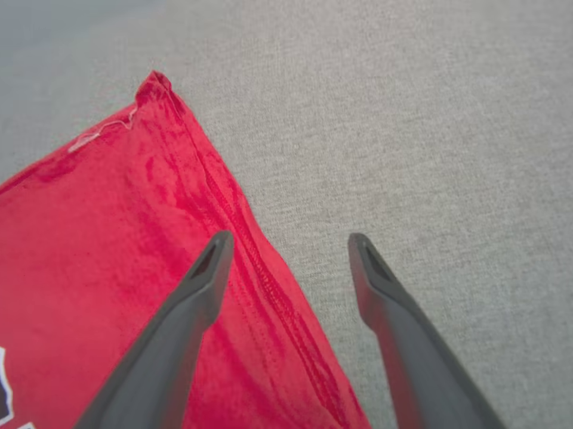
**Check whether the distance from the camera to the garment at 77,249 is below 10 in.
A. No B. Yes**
B

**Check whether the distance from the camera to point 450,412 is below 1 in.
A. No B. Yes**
A

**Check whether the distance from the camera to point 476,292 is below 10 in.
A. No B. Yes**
B

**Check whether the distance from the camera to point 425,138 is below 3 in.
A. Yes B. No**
B

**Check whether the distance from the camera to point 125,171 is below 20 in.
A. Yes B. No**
A

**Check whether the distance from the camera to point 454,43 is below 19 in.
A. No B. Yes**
B

